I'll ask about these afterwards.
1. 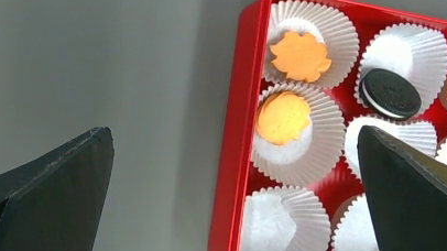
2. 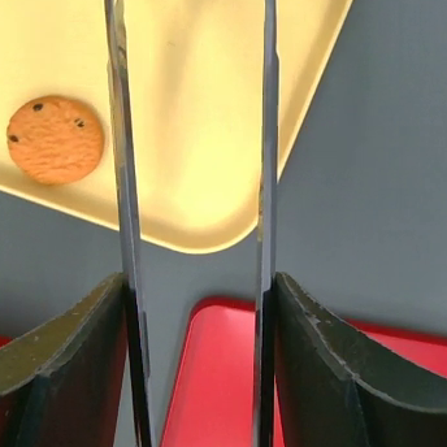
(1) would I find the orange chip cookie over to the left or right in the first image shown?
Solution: Right
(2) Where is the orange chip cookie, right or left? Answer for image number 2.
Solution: Left
